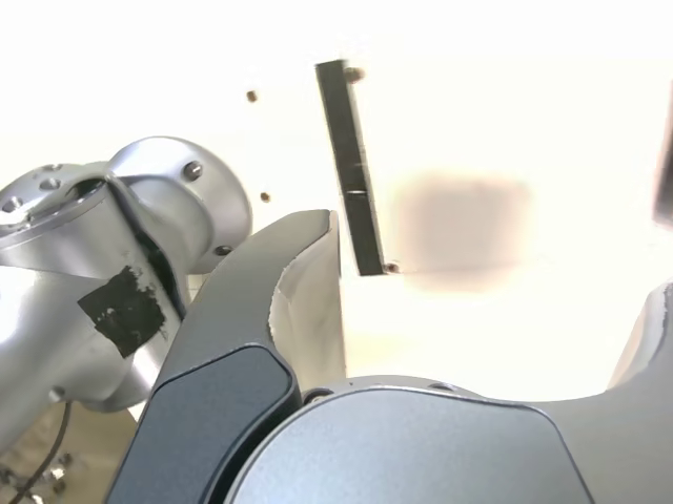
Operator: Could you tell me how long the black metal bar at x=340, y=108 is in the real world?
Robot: 14.7cm
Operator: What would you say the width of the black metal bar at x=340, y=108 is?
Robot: 2.0cm
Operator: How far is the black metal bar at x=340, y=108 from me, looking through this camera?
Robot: 24.4cm
